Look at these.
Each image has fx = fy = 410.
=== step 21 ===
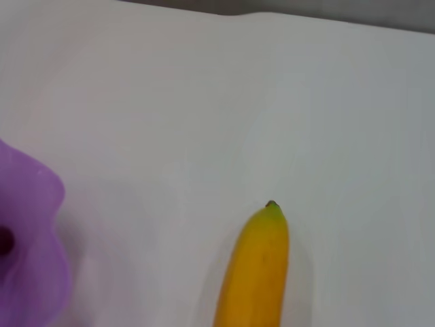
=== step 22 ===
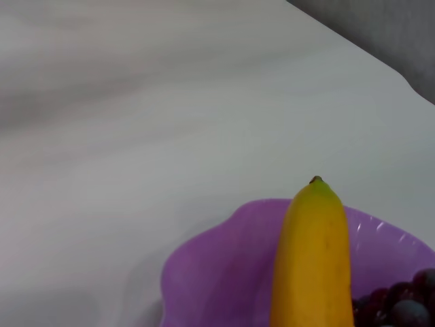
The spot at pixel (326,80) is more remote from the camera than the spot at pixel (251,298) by 11.1 inches.
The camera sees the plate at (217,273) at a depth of 10.1 inches.
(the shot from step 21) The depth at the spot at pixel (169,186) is 13.1 inches.
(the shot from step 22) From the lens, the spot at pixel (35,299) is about 10.0 inches away.
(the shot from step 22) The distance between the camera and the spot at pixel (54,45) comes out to 18.6 inches.
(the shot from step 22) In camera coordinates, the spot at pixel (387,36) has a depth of 25.4 inches.
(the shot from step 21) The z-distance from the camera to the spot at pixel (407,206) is 13.2 inches.
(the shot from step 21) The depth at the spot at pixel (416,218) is 13.0 inches.
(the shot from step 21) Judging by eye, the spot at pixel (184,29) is 19.6 inches from the camera.
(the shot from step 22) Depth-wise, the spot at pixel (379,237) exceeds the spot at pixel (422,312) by 3.3 inches.
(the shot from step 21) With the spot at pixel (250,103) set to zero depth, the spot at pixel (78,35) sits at 2.5 inches.
